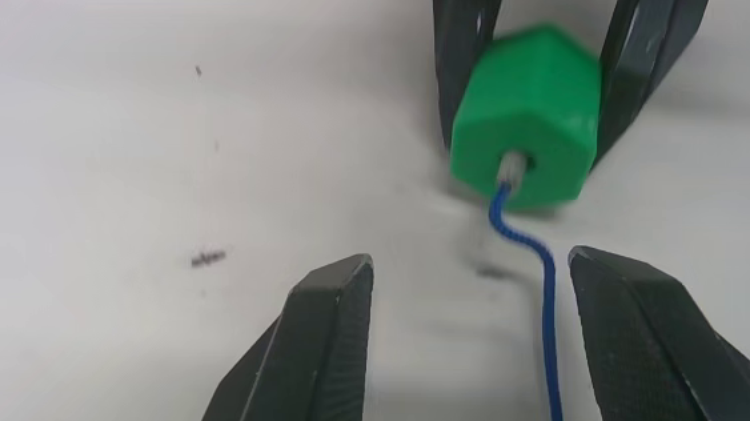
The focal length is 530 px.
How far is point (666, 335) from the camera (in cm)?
6.5
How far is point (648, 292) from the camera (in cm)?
7.2
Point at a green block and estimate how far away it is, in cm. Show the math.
Location: (522, 139)
Edges: (465, 92), (596, 142)
Span in the image = sqrt((596 - 465)**2 + (142 - 92)**2) = 140 px
Actual span ~ 2.9 cm
Depth = focal length * actual span / span in the image = 530 * 2.9 / 140 = 11.0 cm
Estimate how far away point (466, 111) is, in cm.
10.7
